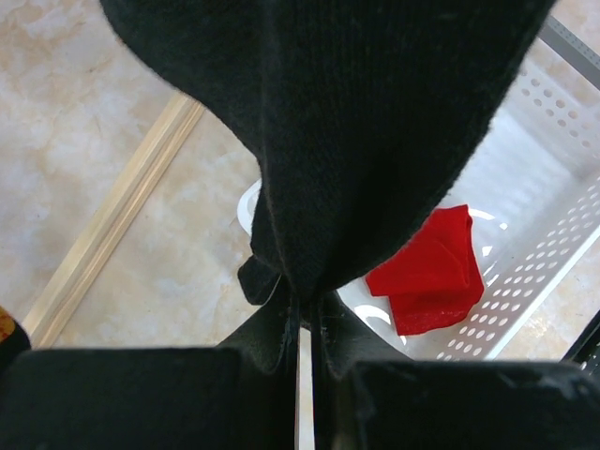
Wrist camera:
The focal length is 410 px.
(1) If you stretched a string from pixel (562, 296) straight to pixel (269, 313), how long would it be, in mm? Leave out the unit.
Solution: 370
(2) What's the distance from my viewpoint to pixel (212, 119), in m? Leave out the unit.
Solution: 0.402
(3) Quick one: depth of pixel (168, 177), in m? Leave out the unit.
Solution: 0.391
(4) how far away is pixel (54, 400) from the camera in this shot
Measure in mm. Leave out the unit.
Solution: 32
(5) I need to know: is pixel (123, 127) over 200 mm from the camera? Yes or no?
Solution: yes
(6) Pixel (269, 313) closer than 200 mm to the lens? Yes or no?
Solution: yes
